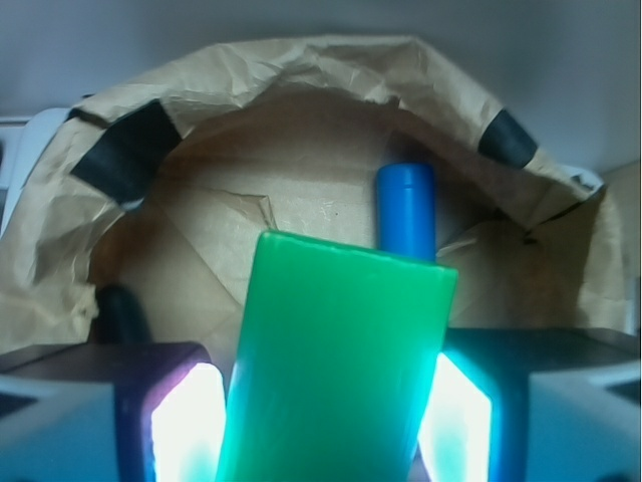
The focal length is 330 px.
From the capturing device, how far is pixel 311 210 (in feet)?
0.709

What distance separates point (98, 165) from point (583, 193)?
0.622 ft

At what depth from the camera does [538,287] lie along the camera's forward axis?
0.601 feet

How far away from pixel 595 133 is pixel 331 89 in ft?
0.545

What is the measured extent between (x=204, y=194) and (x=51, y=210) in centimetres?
10.9

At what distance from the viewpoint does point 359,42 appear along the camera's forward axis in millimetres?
136

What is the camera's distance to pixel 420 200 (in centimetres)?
19.3

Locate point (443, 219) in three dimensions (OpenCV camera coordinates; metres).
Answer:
(0.090, -0.017, 0.213)

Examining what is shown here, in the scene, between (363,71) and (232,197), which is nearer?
(363,71)

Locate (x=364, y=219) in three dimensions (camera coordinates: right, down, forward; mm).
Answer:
(39, -17, 217)

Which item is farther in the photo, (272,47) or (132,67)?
(132,67)

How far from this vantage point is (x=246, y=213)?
21.3cm

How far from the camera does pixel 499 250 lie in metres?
0.214

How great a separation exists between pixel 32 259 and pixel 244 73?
104 mm

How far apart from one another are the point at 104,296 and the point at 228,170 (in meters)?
0.102

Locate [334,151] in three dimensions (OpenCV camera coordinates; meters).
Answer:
(0.018, -0.059, 0.207)

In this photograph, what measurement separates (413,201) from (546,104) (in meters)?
0.087

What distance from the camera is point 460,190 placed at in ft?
0.696

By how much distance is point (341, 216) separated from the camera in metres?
0.217

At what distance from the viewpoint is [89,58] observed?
168 millimetres
